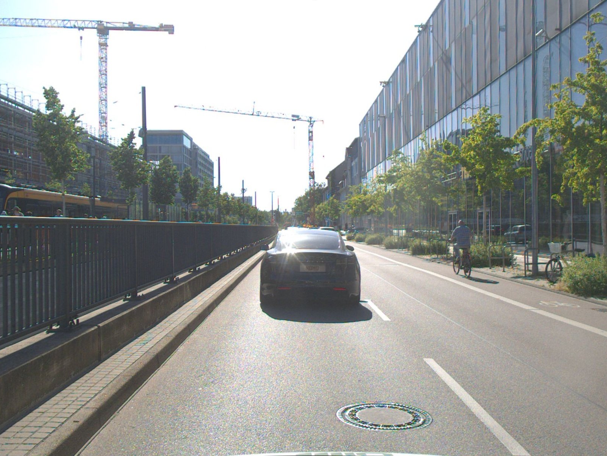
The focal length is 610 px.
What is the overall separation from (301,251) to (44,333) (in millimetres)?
6121

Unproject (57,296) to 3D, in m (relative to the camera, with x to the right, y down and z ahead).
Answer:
(-2.21, 0.58, 5.54)

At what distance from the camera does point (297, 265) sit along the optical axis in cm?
1088

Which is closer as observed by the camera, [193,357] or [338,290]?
[193,357]

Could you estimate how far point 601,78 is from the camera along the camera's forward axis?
15.0 metres

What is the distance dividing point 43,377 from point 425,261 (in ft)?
78.2

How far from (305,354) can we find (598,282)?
9.88m

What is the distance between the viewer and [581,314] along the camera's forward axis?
11.0 m

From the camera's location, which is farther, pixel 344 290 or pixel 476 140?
pixel 476 140

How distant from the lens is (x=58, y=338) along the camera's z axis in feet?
17.3

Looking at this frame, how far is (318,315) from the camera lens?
10314 millimetres

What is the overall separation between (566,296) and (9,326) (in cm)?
1195

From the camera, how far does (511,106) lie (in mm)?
31521

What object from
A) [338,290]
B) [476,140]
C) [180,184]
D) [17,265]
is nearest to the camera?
[17,265]

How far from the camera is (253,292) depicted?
13757 millimetres

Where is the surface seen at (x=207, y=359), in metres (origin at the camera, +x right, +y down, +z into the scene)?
(-1.06, 1.39, 6.83)

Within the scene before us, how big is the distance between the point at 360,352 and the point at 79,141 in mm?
20580

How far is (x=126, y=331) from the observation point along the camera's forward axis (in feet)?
22.7

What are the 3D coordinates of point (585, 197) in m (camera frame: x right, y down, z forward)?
(7.26, -0.76, 15.70)

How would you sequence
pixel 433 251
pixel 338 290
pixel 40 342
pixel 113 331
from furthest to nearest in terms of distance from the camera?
pixel 433 251 → pixel 338 290 → pixel 113 331 → pixel 40 342

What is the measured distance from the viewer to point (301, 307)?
1133 cm

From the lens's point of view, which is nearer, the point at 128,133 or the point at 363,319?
the point at 363,319

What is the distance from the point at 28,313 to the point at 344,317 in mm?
6180
